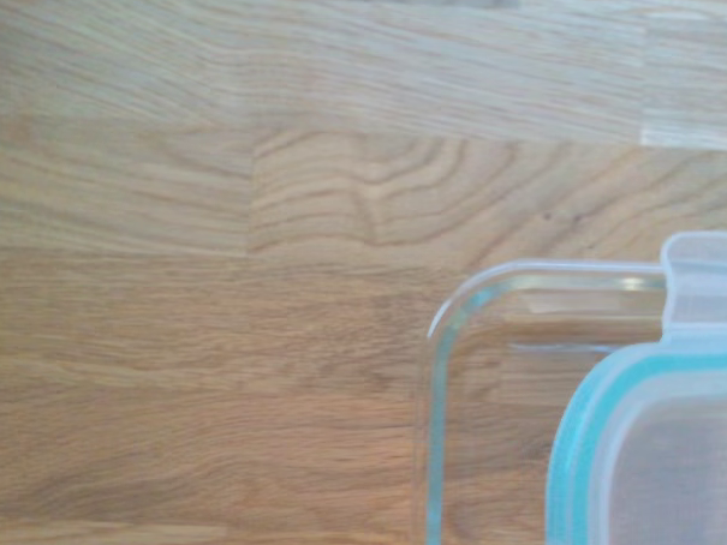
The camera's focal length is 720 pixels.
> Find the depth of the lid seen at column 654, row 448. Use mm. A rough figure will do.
275
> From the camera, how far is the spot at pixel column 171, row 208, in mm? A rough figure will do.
282
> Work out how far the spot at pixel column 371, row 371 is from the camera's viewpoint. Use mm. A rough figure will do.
278
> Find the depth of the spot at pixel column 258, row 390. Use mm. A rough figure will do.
278
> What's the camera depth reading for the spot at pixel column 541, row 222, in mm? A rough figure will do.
282
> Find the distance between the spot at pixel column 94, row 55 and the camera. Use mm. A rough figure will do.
285
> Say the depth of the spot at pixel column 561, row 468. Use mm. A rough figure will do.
276
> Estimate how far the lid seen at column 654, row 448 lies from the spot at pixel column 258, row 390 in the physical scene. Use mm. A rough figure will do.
153
